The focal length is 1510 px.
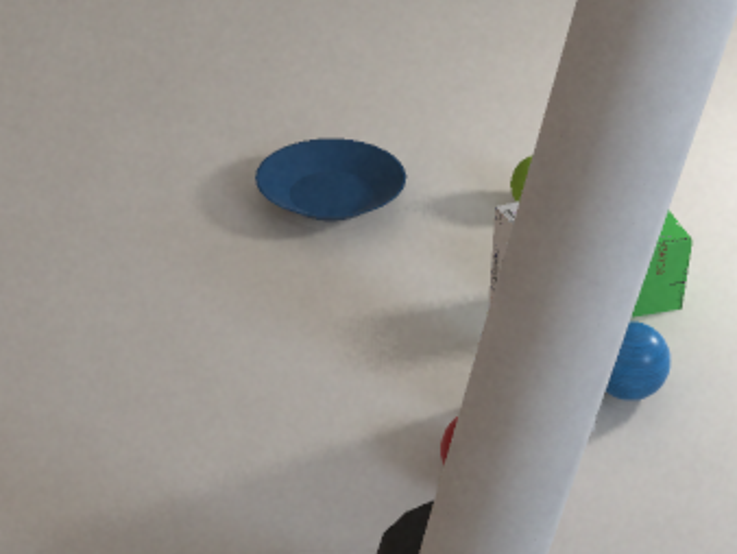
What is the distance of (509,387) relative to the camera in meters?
0.81

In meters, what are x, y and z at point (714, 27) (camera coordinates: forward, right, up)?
(0.691, 0.160, 0.116)

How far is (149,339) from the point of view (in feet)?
4.38

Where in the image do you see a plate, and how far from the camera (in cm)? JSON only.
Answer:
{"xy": [330, 177], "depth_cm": 155.0}

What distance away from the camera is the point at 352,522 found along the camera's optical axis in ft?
3.77

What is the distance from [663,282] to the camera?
134.9 cm

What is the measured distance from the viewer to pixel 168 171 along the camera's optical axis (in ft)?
5.14

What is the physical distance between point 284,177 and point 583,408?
30.29 inches

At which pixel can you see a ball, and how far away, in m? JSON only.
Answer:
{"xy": [639, 363], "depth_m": 1.225}

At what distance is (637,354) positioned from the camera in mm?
1226

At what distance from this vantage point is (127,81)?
172.4 centimetres

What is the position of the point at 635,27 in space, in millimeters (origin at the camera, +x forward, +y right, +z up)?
(689, 123, 115)

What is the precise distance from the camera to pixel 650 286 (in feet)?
4.42
